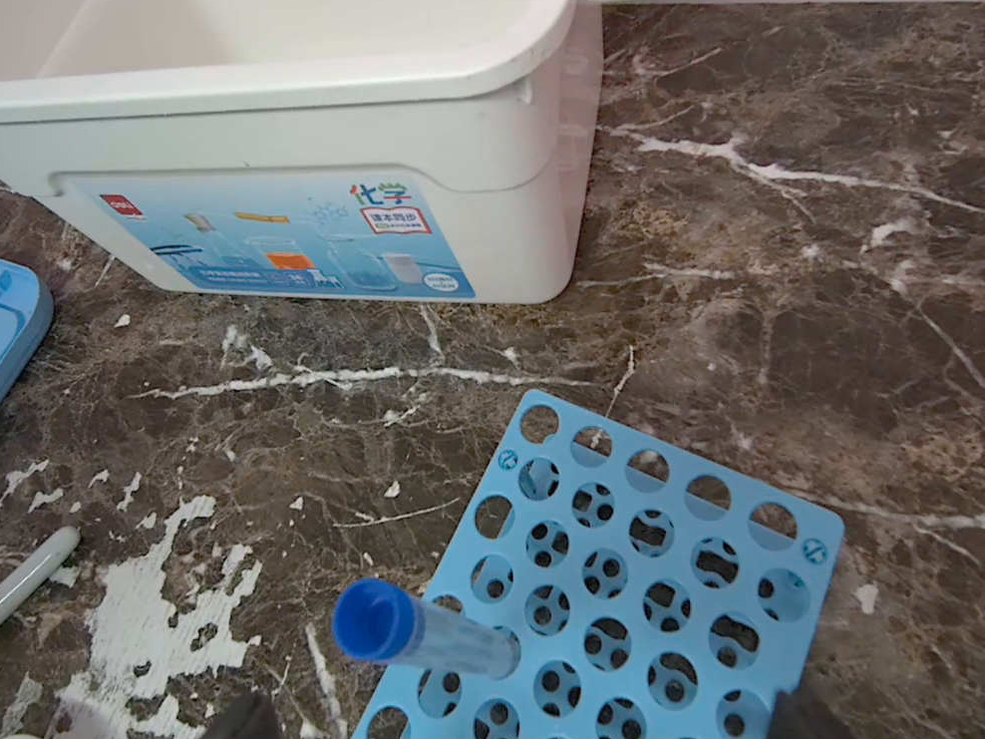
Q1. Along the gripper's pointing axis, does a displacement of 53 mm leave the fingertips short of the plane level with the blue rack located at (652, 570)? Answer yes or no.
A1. Yes.

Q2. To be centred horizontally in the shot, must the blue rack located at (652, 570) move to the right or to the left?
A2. Left.

